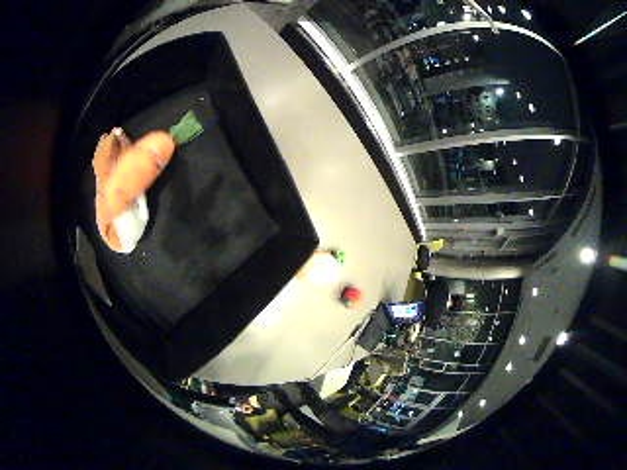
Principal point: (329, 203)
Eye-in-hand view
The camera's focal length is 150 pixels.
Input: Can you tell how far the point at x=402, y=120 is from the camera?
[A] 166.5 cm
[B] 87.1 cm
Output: A
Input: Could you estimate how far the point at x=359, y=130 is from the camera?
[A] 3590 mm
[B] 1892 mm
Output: B
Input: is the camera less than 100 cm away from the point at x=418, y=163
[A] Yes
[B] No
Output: B
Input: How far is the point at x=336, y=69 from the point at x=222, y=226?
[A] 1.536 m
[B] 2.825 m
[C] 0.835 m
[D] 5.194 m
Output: A
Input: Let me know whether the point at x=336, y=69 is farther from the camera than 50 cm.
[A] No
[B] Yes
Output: B
